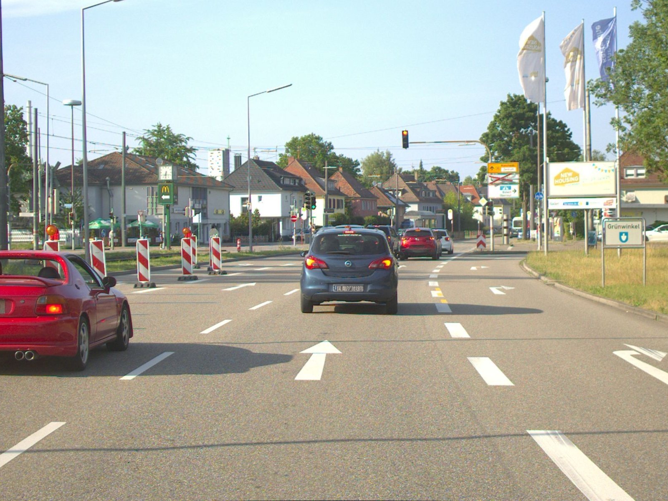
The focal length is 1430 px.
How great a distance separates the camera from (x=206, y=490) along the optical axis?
830cm

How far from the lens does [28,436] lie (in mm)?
10327

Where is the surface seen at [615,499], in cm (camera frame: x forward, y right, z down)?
(807, 159, 139)

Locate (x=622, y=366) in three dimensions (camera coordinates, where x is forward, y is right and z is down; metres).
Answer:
(15.76, 3.17, 1.27)

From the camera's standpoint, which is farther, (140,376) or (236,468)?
(140,376)

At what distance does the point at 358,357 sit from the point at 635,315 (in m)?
10.3

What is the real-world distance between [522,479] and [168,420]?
3.51 meters

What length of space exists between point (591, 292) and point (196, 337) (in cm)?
1623

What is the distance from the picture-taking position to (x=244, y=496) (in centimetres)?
808

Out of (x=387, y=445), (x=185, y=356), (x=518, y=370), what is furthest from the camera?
(x=185, y=356)

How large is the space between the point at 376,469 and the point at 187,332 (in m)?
11.2

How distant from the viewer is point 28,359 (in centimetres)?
1334

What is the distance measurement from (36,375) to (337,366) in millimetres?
3247

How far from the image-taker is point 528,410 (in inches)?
471

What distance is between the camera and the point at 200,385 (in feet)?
44.8

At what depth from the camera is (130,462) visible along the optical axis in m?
9.19

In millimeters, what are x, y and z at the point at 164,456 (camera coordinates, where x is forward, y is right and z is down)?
(9502, -1128, 1362)

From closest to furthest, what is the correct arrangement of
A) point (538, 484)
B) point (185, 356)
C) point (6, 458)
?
point (538, 484), point (6, 458), point (185, 356)

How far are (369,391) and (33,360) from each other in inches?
124

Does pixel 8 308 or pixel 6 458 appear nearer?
pixel 6 458

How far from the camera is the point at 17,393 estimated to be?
12.8m

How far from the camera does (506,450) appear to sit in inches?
387

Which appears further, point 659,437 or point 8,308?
point 8,308
